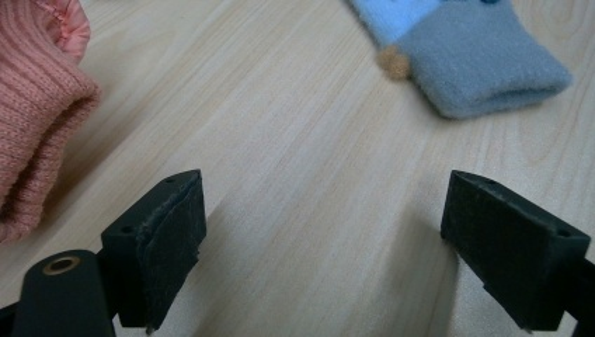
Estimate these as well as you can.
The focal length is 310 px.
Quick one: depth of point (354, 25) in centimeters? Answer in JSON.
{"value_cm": 16}
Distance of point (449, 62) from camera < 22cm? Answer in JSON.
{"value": true}
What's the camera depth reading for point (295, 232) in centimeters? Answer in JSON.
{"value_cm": 11}
